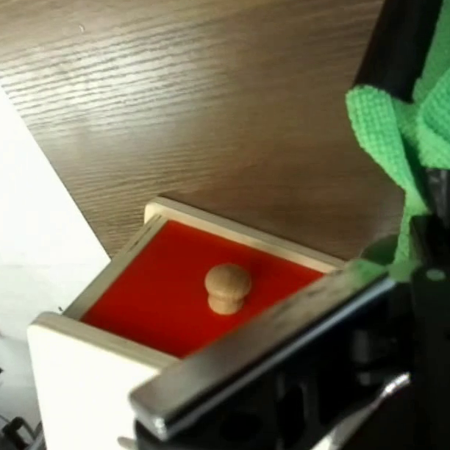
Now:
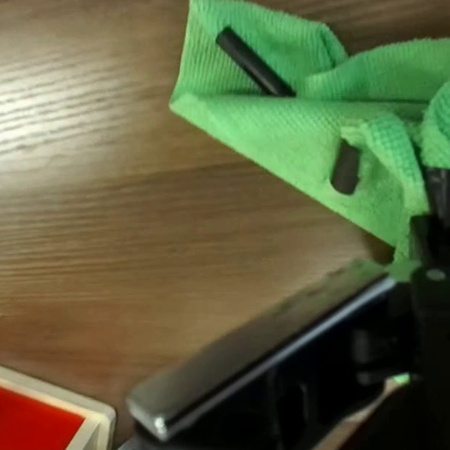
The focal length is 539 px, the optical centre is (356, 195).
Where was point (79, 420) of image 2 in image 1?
hidden
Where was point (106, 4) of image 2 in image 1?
out of view
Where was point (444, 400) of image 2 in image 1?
on the gripper
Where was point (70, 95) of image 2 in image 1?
out of view
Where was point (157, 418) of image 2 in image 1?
on the gripper
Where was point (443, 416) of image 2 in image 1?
on the gripper
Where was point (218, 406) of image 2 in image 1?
on the gripper
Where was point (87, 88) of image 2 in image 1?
out of view
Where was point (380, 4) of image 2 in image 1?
out of view
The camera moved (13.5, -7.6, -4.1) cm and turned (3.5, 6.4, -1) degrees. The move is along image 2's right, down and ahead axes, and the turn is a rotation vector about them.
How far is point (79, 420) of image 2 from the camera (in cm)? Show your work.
In image 1: hidden, so can't triangulate
Depth: about 35.3 cm
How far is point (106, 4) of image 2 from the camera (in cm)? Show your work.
In image 1: out of view, so can't triangulate
Depth: about 22.6 cm
